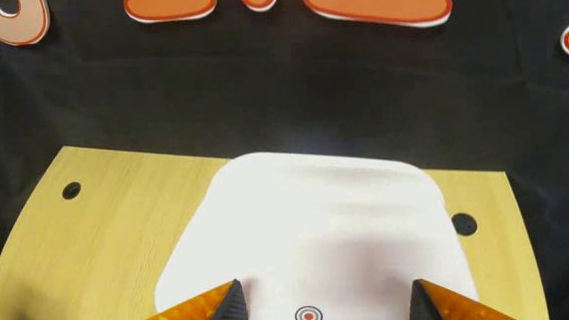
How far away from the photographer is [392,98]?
389 millimetres

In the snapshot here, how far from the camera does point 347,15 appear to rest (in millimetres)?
280

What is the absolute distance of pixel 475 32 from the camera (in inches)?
10.58

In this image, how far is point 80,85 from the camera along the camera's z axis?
0.45m

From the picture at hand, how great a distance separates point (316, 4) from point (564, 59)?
1.027 feet

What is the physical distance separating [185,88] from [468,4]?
0.38m

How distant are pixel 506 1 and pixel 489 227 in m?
0.41

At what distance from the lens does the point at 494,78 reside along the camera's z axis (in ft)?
1.05

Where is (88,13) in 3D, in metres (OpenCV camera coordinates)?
(-0.261, -0.208, 0.311)

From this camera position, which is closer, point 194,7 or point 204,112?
point 194,7

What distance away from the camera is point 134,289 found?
0.47m

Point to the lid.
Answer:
(323,236)

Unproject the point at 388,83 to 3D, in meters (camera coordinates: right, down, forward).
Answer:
(0.125, -0.107, 0.366)

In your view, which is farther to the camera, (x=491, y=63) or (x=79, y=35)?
(x=79, y=35)

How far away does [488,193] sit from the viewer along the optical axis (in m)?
0.49

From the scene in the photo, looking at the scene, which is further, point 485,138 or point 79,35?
point 485,138

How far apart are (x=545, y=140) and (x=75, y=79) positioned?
79.4 centimetres

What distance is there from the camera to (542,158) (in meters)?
0.44
